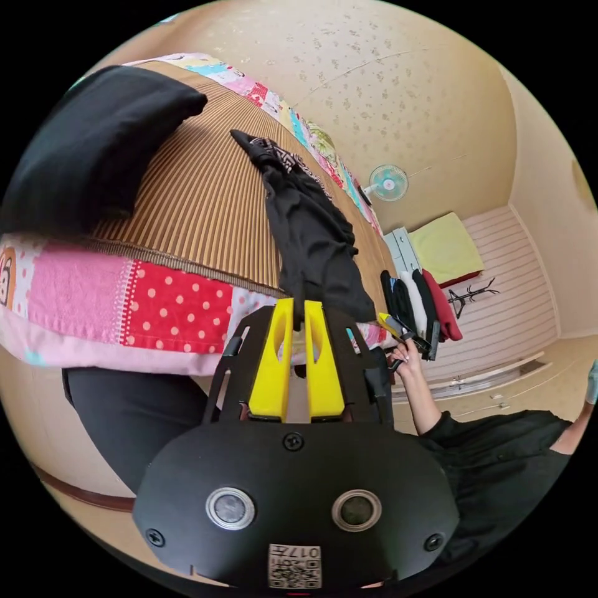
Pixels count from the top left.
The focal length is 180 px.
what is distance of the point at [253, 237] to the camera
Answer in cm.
Approximately 30.3 centimeters.
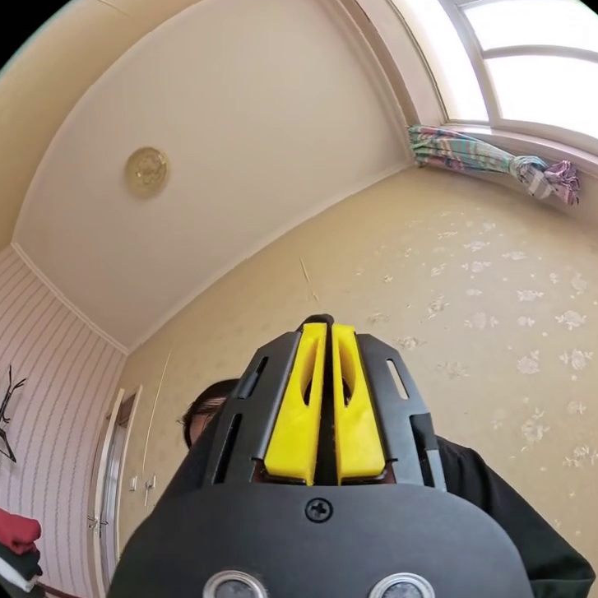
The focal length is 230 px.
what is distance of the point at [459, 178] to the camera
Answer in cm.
Approximately 153.4 centimeters.
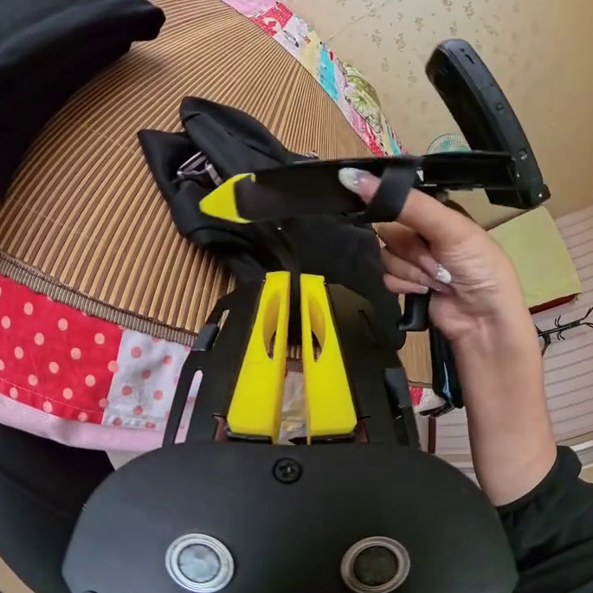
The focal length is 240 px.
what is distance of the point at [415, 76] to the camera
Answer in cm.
Approximately 112.8 centimeters.
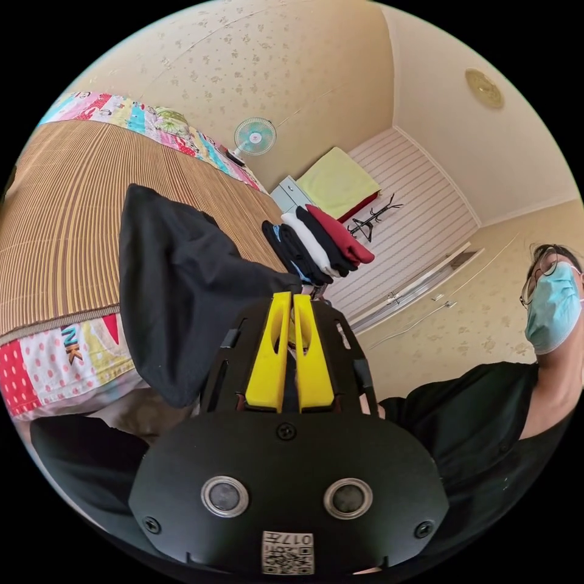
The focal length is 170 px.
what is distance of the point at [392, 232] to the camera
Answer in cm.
Approximately 240.0 centimeters.
